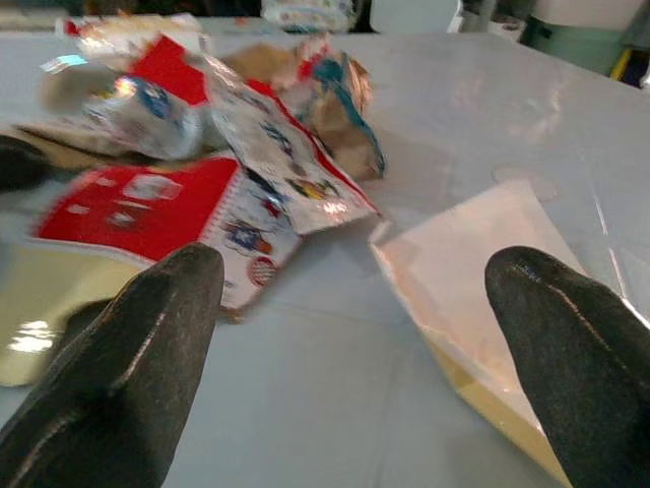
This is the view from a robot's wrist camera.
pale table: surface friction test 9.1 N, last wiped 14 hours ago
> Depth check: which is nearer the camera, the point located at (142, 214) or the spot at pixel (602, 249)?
the point located at (142, 214)
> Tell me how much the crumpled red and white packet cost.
The photo doesn't show what the packet cost, so I can't tell.
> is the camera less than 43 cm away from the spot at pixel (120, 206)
yes
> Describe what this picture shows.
Two dark gripper fingers reach over a pale grey table with a pile of crumpled red, white and silver wrappers on the left and a whitish, paper-like piece with a yellowish edge on the right.
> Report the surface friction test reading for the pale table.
The table's surface friction test reading is 9.1 N.
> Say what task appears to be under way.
The gripper seems to be picking up or sorting used wrappers and other litter on a table.
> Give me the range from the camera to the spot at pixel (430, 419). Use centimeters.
roughly 15.6 cm
